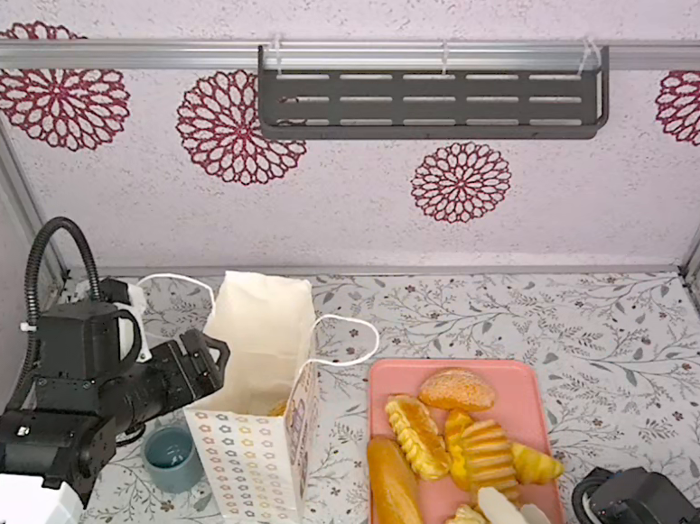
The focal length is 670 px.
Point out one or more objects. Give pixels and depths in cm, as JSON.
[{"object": "long baguette", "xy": [399, 495], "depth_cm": 89.8}, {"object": "teal cup", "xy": [170, 456], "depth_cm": 96.8}]
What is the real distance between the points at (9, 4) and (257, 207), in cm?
46.1
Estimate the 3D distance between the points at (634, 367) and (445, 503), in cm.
41.8
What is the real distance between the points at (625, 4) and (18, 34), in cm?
83.8
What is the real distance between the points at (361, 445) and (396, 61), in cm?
55.3
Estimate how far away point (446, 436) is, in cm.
99.0
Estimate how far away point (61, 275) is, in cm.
126.1
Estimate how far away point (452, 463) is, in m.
0.951
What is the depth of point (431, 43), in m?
0.944
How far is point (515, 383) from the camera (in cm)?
107.9
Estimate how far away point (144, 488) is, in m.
0.966
